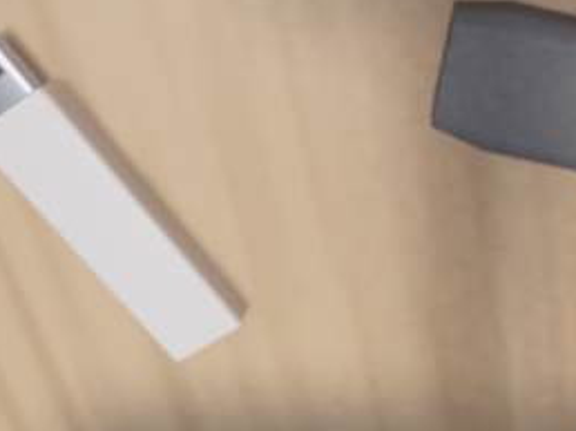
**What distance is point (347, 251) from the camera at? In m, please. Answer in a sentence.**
Looking through the camera, point (347, 251) is about 0.105 meters away.

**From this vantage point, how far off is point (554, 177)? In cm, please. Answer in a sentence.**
The distance from the camera to point (554, 177) is 9.7 centimeters.

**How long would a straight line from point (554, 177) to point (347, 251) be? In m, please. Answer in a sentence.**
The real-world distance between point (554, 177) and point (347, 251) is approximately 0.028 meters.

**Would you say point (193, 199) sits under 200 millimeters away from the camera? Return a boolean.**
true

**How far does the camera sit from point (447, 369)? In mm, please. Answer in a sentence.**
From the viewpoint of this photo, point (447, 369) is 109 millimeters away.

